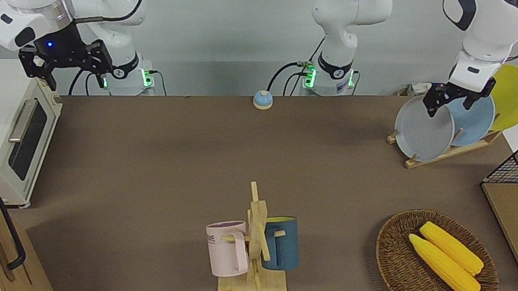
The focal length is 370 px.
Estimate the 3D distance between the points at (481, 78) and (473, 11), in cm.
13.1
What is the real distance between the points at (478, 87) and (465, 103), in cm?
21.2
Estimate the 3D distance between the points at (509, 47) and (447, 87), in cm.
15.3
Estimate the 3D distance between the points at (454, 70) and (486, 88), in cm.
17.5
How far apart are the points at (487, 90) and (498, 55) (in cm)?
17.5
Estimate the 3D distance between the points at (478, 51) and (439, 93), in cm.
13.5
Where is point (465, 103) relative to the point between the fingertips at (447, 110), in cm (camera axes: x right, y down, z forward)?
3.9, -1.7, -1.0
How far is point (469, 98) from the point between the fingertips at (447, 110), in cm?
5.4
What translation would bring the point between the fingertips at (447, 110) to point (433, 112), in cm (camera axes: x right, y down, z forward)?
-5.0, 0.8, -2.6
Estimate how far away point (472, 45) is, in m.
0.75
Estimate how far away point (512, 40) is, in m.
0.70
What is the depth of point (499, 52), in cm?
73.1
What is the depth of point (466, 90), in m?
0.83
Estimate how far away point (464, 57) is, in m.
0.77
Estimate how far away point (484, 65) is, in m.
0.76
